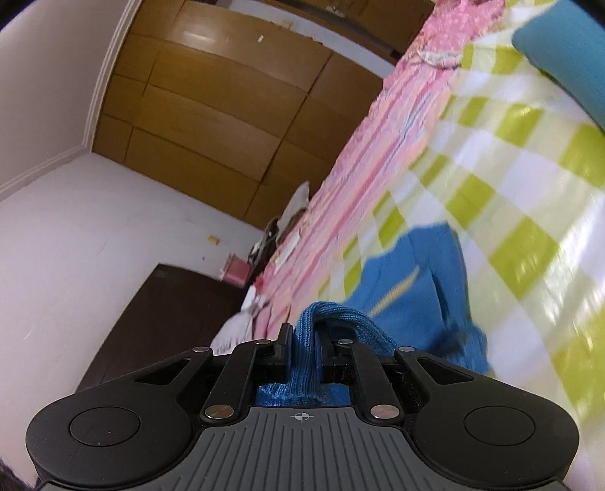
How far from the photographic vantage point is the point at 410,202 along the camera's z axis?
382mm

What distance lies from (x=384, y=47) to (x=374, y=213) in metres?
2.483

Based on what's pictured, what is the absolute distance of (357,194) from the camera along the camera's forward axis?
0.680 meters

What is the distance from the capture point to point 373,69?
1.811 meters

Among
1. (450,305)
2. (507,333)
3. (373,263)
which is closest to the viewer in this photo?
(507,333)

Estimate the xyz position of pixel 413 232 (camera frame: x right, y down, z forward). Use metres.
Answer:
(0.134, -0.034, 0.326)

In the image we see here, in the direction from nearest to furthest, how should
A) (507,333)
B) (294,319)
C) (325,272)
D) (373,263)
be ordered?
1. (507,333)
2. (373,263)
3. (325,272)
4. (294,319)

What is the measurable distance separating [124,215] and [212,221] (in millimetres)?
765

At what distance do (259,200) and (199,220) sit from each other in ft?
1.811

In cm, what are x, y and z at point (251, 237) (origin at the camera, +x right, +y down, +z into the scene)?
(-45.9, -20.5, 244.1)

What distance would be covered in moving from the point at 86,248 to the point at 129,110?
1.374m

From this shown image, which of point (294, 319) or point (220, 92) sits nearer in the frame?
point (294, 319)

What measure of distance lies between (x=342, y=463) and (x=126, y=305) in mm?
1631

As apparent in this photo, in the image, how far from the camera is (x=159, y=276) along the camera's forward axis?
149.6 centimetres

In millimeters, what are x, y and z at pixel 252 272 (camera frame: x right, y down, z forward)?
(-313, 72, 1690)

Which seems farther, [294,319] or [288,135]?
[288,135]

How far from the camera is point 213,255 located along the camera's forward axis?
6.608 feet

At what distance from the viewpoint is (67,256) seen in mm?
1278

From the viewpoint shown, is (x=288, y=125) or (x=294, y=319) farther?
(x=288, y=125)

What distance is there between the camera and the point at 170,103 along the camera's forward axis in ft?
6.214

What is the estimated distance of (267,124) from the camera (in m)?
2.009

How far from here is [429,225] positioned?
318 mm

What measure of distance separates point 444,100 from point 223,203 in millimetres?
2253
